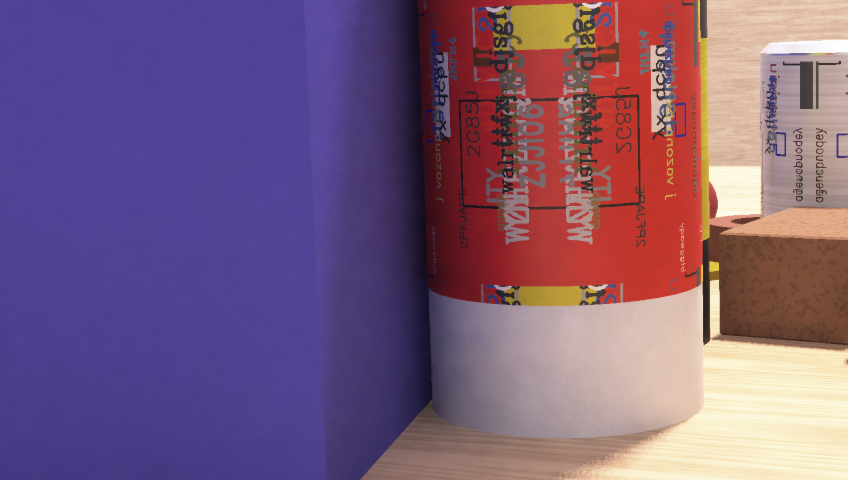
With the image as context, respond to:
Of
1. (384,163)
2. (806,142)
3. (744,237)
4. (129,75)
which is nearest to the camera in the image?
(129,75)

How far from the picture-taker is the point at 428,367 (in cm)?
49.1

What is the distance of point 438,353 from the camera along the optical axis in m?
0.469

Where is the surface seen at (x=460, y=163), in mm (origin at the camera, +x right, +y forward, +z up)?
(11, 446, 23)

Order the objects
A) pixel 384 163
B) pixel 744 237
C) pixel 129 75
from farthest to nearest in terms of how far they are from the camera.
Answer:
1. pixel 744 237
2. pixel 384 163
3. pixel 129 75

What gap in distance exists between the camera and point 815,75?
64.0cm

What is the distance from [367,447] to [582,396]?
0.224 ft

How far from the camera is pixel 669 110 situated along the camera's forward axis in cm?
44.0

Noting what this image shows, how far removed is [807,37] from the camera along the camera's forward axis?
11.195 ft

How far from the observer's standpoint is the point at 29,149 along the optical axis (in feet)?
1.258

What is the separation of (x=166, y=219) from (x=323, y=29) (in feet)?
0.205

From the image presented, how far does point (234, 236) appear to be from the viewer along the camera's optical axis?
0.374 metres

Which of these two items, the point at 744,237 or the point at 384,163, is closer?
the point at 384,163

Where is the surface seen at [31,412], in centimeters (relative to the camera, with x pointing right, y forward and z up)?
(-10.4, 39.4, -4.6)

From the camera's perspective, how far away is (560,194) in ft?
1.418

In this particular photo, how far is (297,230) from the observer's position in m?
0.370

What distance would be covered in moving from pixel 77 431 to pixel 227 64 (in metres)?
0.106

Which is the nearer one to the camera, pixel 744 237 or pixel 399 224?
pixel 399 224

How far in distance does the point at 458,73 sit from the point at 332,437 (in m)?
0.121

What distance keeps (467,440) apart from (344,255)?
82 mm

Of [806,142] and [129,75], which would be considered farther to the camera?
[806,142]

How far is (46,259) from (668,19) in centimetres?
19.0

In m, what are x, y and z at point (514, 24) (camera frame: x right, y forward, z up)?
(0.026, 0.429, 0.062)
